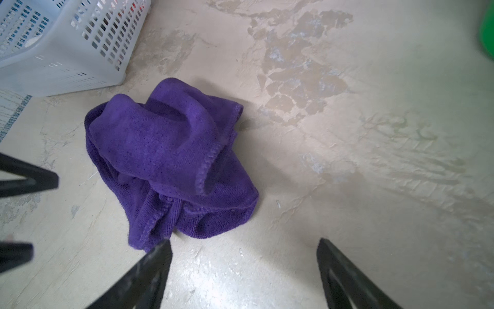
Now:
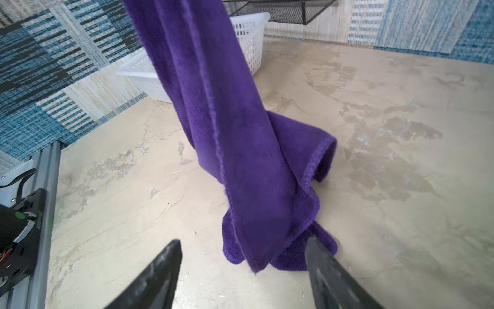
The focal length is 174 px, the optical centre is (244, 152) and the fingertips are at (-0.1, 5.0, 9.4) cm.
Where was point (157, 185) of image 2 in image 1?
[75, 201]
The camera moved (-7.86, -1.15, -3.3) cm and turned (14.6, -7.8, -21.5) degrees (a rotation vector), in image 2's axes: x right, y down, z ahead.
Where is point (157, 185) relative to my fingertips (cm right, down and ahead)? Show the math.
Match in image 1: (75, 201)
Lens distortion: small
Corrected for the turn = (75, 201) rotated by (-14.6, 7.8, 21.5) degrees = (95, 183)
Disparity in x = 95 - 157 = -62 px
Pixels from centre = 95 - 244 = -149 px
Depth = (focal length * move right - pixels from centre * move ahead) / disparity = (174 * (-7.86) - (-149) * (-3.3)) / (-62) = (-1367.64 - 491.7) / (-62) = -1859.34 / (-62) = 30.0 cm
Right of the camera: about -15.0 cm
Down from the camera: about 5.4 cm
From the fingertips = (right, down, depth) - fingertips = (-15.0, 5.4, 30.0) - (-0.1, 5.0, 9.4) = (-14.9, 0.4, 20.6) cm
Between the fingers? no
